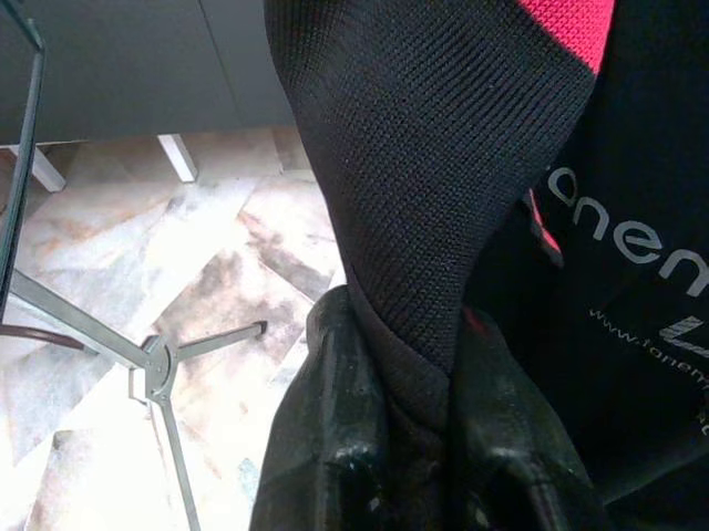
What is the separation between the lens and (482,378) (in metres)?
0.063

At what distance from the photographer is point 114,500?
0.782 meters

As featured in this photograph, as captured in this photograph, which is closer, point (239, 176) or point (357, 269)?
point (357, 269)

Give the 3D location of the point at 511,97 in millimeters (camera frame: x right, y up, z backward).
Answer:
(21, 24, -63)

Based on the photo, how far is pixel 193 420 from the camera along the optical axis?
0.852m

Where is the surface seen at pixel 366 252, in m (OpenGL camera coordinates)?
(0.001, 0.002, -0.067)

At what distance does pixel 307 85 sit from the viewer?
7.7 cm

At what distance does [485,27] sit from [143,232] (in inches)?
49.11

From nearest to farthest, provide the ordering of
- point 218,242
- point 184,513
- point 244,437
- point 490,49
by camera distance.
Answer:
point 490,49 → point 184,513 → point 244,437 → point 218,242

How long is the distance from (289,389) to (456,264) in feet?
0.101

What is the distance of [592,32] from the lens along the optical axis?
0.211 feet

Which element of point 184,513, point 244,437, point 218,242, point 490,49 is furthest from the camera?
point 218,242

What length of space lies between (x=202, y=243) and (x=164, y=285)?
0.140 metres

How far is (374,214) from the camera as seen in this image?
0.065m

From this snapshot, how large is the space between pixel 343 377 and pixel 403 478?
18mm

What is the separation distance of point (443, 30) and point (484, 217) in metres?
0.027

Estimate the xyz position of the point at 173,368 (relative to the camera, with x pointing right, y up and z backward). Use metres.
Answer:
(-0.253, -0.141, -0.618)

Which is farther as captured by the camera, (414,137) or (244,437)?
(244,437)

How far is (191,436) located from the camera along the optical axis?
32.88 inches

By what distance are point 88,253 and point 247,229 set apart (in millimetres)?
410

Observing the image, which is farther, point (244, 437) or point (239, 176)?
point (239, 176)

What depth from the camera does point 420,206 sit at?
2.48 inches

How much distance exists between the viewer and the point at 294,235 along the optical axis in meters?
1.114
